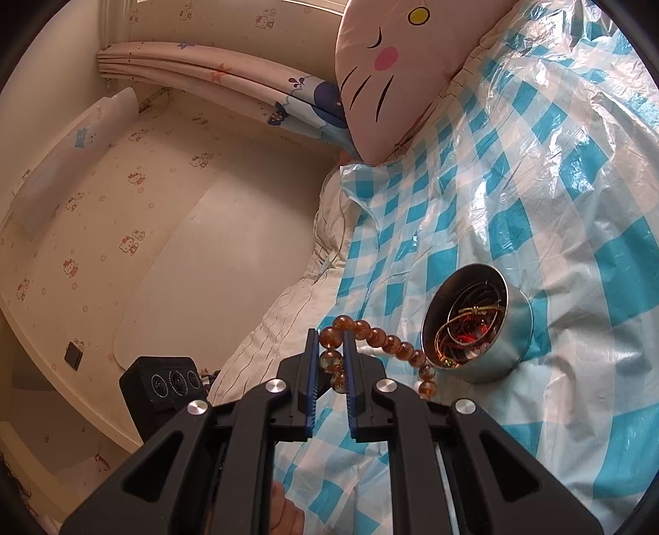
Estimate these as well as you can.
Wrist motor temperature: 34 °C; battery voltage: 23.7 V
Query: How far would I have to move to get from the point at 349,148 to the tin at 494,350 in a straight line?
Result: 36.2 in
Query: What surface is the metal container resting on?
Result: It is on a shiny blue and white checked plastic sheet.
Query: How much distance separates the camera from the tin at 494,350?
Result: 5.8 in
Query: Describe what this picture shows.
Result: A black two-fingered gripper holds a string of brown beads beside an open metal container with colourful cords or jewellery inside, on a checked plastic sheet, with a pink cat-faced cushion behind.
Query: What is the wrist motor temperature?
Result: 34 °C
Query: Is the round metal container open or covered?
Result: Open, with no lid on
